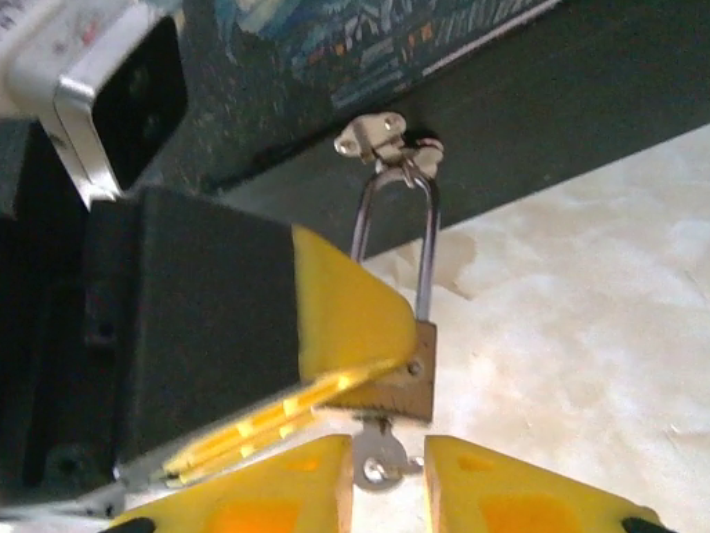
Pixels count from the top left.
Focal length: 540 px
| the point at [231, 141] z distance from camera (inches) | 7.4 |
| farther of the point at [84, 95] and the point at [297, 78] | point at [297, 78] |
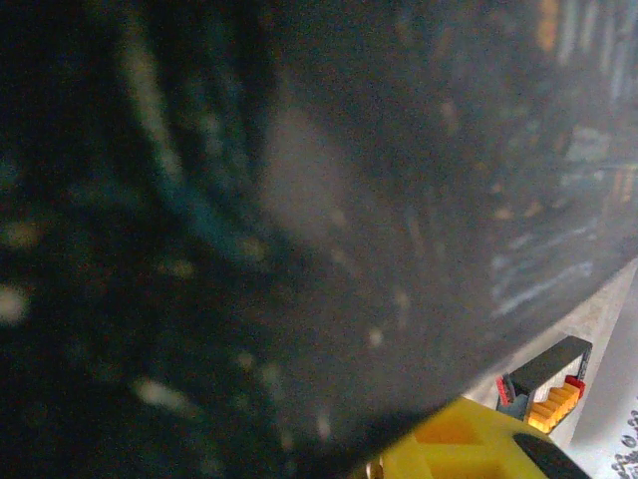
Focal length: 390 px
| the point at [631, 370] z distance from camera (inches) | 20.8 |
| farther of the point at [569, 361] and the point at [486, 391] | point at [569, 361] |
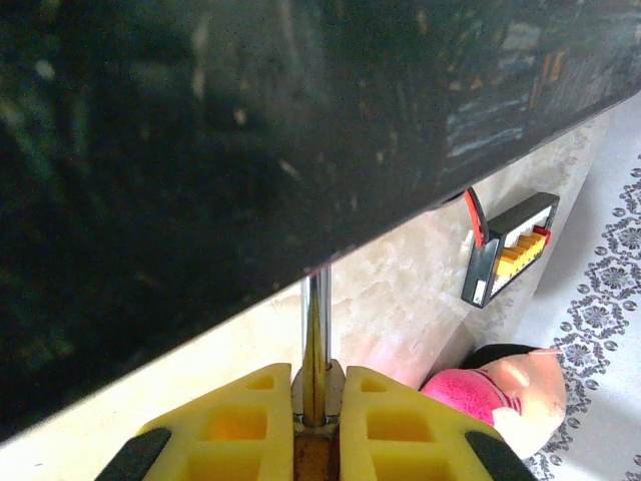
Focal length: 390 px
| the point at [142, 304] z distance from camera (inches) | 1.7 |
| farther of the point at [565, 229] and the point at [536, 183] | point at [565, 229] |
